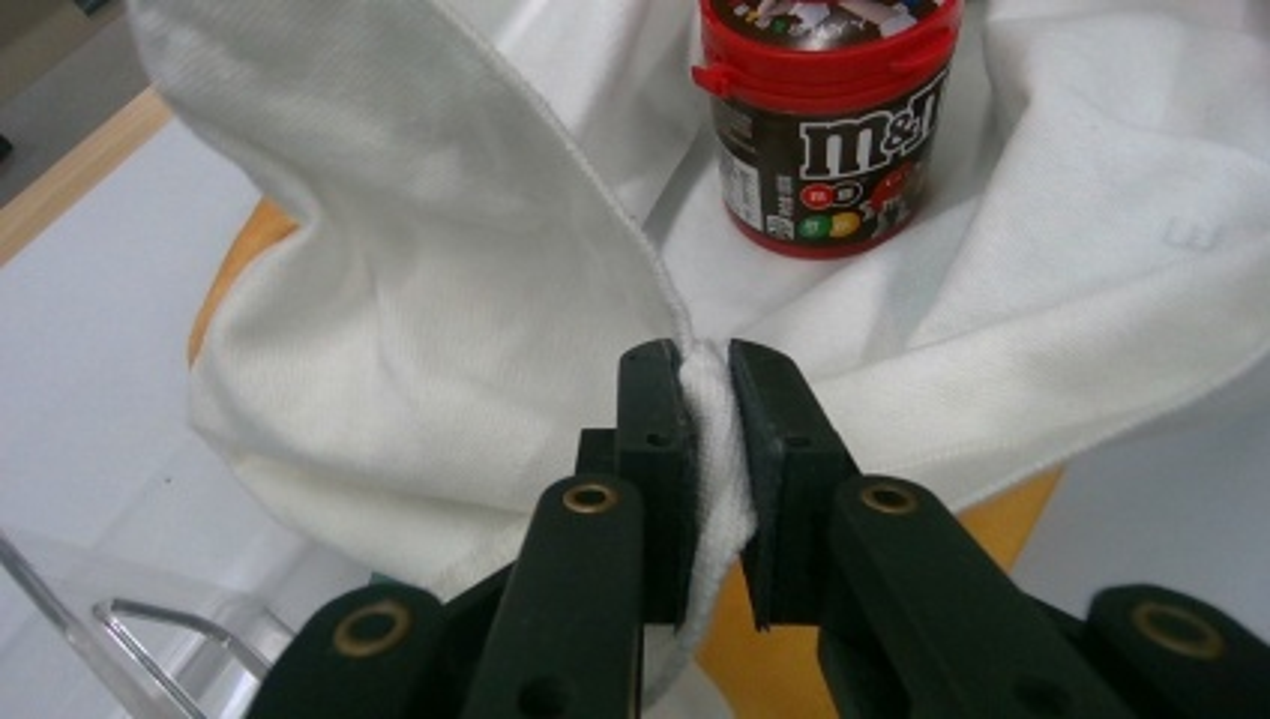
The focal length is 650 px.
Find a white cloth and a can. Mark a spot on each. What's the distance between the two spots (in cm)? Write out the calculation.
White cloth: at (465, 142), depth ≈ 11.8 cm
Can: at (822, 73), depth ≈ 14.6 cm
Offset across the image ≈ 7.7 cm
Depth offset = 14.6 − 11.8 = 2.8 cm
Straight-line distance = √(offset across the image² + depth offset²) = √(7.7² + 2.8²) = 8.2 cm
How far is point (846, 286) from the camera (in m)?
0.163
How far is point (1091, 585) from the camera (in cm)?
14.4
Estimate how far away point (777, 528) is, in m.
0.076
